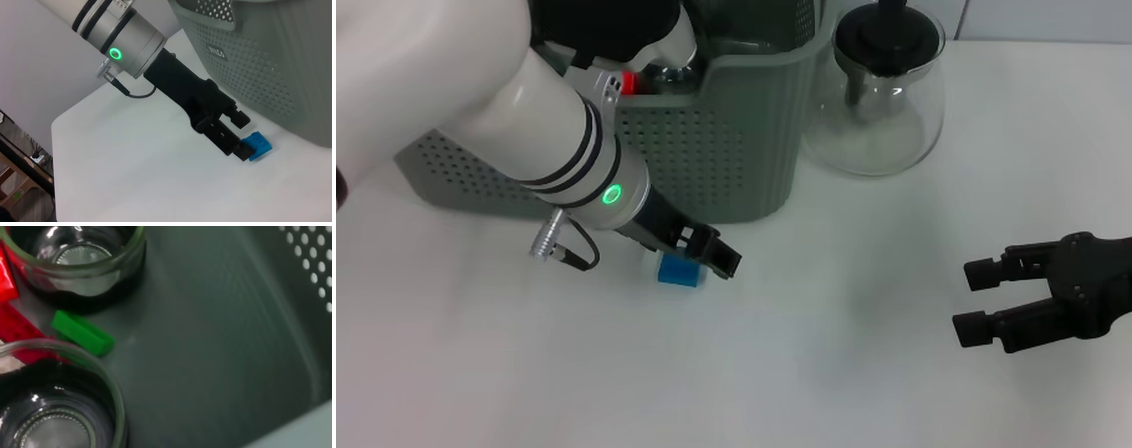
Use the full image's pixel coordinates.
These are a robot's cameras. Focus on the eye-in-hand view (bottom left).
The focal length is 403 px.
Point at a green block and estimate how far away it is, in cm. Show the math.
Location: (83, 333)
Opposite edges: (53, 318), (111, 348)
Span in pixels = sqrt((111 - 53)^2 + (348 - 318)^2) = 65 px
Real span ≈ 3.5 cm
Depth = focal length * real span / span in pixels = 403 * 3.5 / 65 = 21.7 cm
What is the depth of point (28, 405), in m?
0.20
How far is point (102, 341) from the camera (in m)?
0.22
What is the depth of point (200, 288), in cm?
25.9
